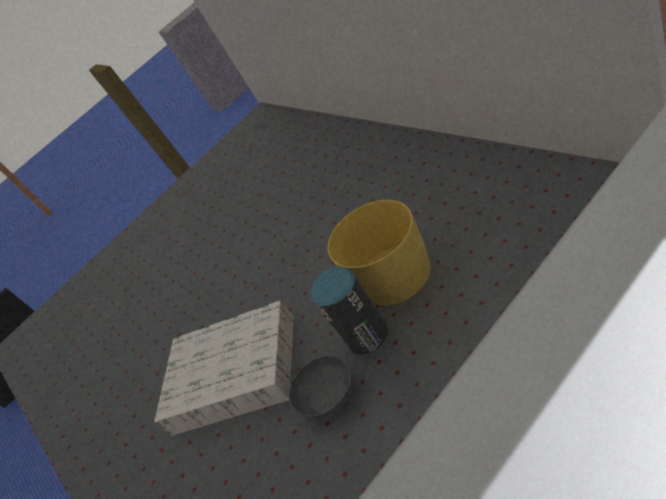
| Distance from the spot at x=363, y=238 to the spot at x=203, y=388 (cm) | 33.2 |
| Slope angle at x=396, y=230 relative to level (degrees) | 84 |
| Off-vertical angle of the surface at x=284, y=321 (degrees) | 0 |
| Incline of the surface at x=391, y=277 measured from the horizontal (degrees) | 85 |
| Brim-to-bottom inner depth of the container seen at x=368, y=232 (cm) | 9.1 |
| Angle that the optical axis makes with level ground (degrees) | 37 |
